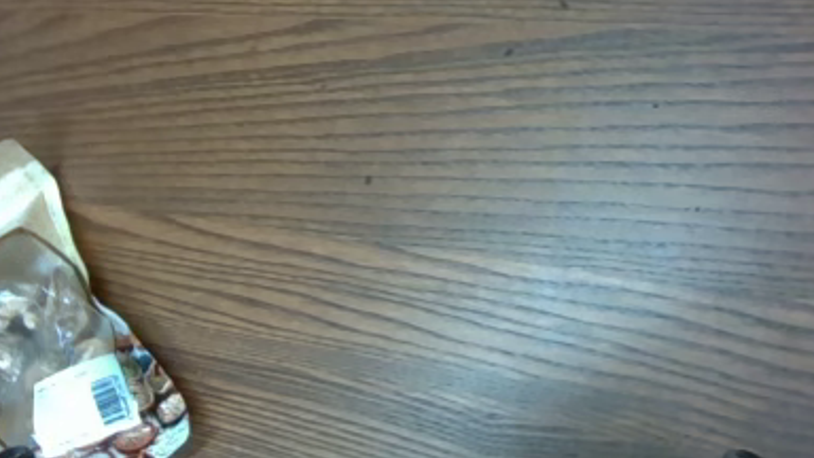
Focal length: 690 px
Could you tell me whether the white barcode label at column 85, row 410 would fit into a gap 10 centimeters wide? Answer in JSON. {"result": true}
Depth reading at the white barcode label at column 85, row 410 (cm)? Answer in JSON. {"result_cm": 34.9}
